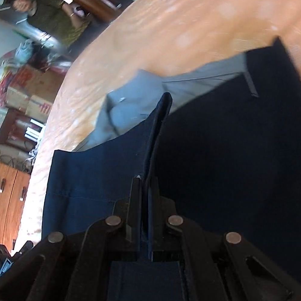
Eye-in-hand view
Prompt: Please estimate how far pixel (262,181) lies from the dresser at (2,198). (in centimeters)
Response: 161.6cm

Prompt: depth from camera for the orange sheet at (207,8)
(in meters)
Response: 0.289m

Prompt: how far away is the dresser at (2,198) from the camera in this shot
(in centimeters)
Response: 109.9cm

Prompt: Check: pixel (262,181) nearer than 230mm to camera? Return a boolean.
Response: true

